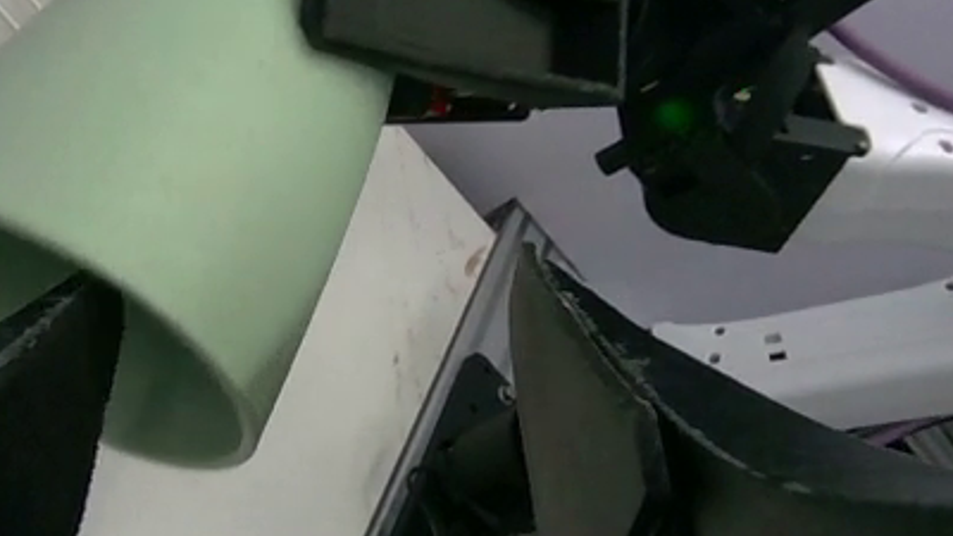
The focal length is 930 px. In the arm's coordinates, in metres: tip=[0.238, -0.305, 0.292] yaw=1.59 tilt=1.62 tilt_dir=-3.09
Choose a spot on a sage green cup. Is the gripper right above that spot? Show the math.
Sage green cup: at (156, 141)
Spot straight below the gripper: (221, 391)
Gap right in the image ≈ -0.035 m
Gap up in the image ≈ 0.014 m
Image right, in the arm's axes = (cos(yaw), sin(yaw)) = (cos(1.59), sin(1.59)) = (-0.019, 1.000)
Image up, in the arm's axes = (-sin(yaw), cos(yaw)) = (-1.000, -0.019)
Move = gap right × image right + gap up × image up = -0.035 × (-0.019, 1.000) + 0.014 × (-1.000, -0.019) = (-0.013, -0.035) m
New position = tip + move = (0.238, -0.305) + (-0.013, -0.035) = (0.225, -0.340) m
Distance to move = √((-0.013)² + (-0.035)²) = 0.037 m
Lined up (within 0.02 m)? 0.037 ≥ 0.02, so no
